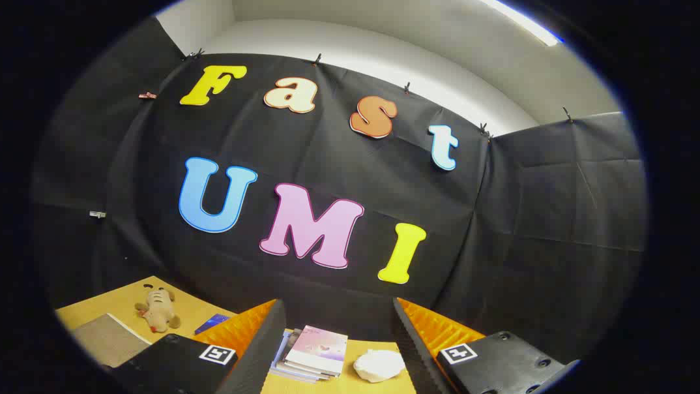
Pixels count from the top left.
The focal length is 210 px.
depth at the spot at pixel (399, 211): 90.0 cm
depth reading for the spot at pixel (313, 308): 76.4 cm
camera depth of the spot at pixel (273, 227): 78.8 cm
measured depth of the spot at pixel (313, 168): 84.6 cm
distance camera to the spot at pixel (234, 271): 73.2 cm
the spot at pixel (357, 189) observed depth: 87.1 cm
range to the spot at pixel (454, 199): 98.3 cm
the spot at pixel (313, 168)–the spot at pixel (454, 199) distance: 69.5 cm
